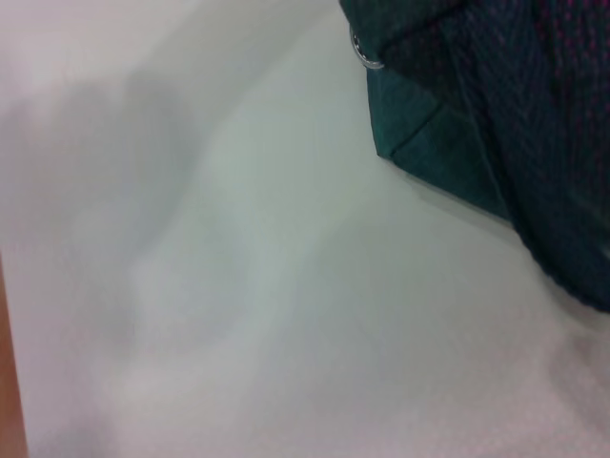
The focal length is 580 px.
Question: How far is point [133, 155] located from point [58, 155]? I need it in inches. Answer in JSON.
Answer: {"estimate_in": 1.7}

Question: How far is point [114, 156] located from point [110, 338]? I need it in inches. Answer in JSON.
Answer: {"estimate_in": 3.7}

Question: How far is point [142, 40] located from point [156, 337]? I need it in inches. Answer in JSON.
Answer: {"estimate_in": 6.6}

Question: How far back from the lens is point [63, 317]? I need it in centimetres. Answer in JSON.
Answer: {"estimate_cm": 29.2}

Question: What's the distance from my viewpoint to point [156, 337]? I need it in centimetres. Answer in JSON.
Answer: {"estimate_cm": 27.9}

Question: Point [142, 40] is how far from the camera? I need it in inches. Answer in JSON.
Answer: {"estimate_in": 13.0}

